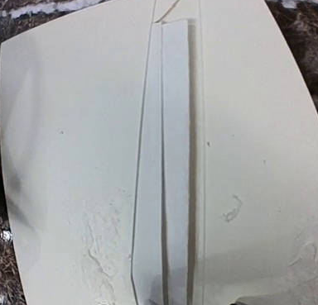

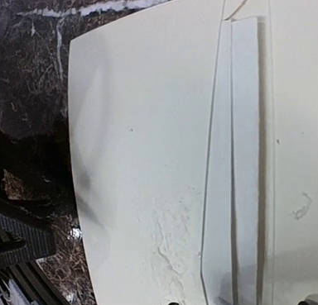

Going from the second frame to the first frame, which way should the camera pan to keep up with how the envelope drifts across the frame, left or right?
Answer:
left
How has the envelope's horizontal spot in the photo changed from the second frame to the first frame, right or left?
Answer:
left
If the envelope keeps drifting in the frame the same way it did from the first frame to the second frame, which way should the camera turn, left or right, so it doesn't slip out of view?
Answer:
right
